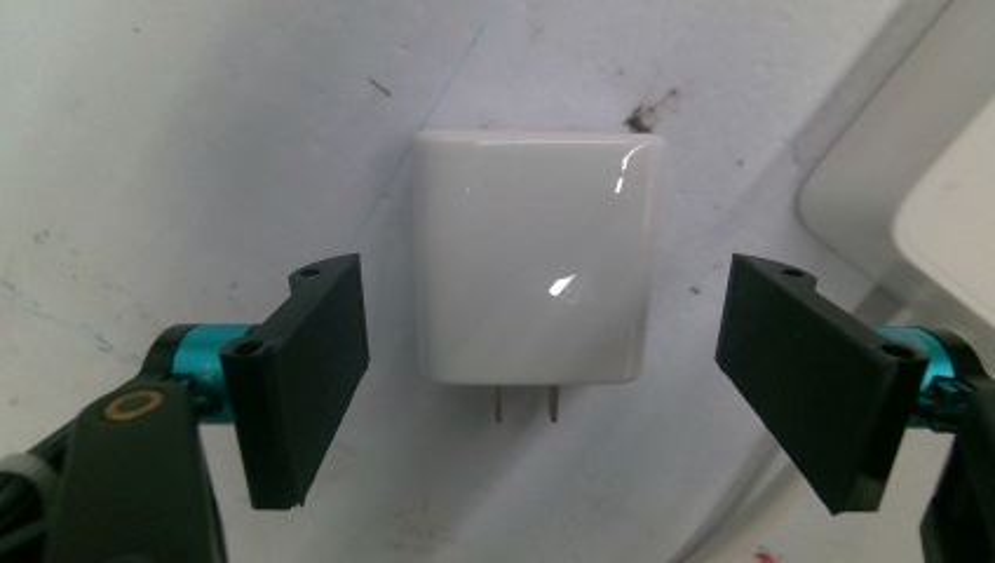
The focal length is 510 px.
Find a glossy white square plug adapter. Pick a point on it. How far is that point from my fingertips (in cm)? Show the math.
Where the fingertips would meet: at (541, 315), depth ~ 11.4 cm
Glossy white square plug adapter: at (536, 200), depth ~ 8.7 cm
Ahead = object depth - fingertip depth = 8.7 - 11.4 = -2.7 cm
Right of the fingertips ~ -0.3 cm
Down from the fingertips ~ -2.1 cm
Distance = sqrt(ahead**2 + right**2 + down**2) = sqrt((-2.7)**2 + (-0.3)**2 + (-2.1)**2) = 3.4 cm
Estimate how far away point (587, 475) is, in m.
0.137
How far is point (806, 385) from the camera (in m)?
0.078
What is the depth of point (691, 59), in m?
0.109
